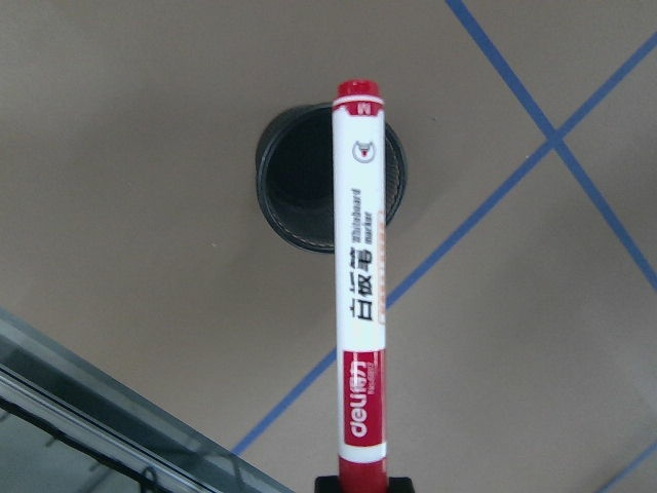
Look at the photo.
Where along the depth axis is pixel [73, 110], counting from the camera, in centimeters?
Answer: 33.5 cm
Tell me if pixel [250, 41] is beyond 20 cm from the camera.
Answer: yes
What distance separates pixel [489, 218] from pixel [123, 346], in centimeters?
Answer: 33.7 cm
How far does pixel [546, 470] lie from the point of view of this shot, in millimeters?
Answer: 555 mm
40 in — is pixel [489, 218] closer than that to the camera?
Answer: yes
